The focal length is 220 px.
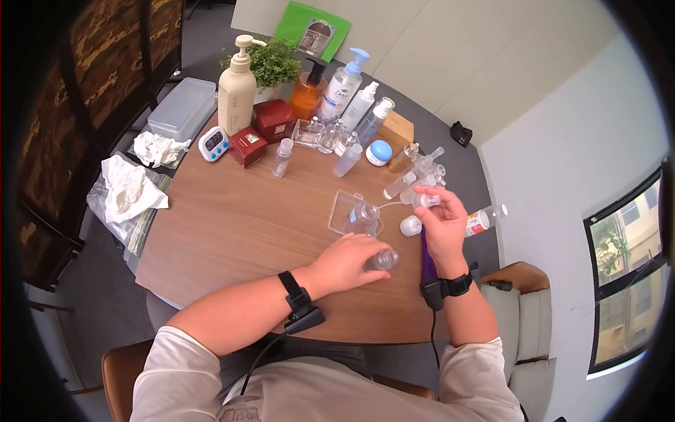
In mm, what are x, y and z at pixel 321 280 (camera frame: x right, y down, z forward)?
(-39, 110, 332)

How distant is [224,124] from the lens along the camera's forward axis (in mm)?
374

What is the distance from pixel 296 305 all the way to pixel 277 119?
42.3cm

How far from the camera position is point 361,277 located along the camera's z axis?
35.5 centimetres

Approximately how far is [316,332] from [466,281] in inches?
11.63

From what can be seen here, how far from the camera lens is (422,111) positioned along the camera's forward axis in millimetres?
2223

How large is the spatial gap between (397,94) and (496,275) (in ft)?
7.062

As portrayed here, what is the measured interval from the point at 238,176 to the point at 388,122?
47.8 cm

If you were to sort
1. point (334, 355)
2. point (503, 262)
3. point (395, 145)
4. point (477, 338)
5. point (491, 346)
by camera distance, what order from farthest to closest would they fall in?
point (503, 262) > point (395, 145) > point (334, 355) > point (477, 338) > point (491, 346)

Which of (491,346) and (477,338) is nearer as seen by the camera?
(491,346)

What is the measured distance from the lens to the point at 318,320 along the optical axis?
0.334 meters

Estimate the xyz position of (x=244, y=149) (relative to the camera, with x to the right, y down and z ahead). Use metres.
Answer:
(-0.200, -0.122, 0.383)

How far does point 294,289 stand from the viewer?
308mm

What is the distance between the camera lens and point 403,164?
1.927ft

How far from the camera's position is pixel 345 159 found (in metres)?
0.462

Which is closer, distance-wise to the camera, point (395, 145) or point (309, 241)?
point (309, 241)

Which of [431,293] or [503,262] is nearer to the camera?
[431,293]

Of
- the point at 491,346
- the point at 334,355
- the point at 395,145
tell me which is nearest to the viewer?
the point at 491,346

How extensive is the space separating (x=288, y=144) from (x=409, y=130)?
1.538 ft

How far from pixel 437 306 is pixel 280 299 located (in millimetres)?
279

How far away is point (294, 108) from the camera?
463mm

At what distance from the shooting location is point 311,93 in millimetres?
431

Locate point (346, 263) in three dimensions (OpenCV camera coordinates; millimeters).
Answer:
(0, 84, 341)
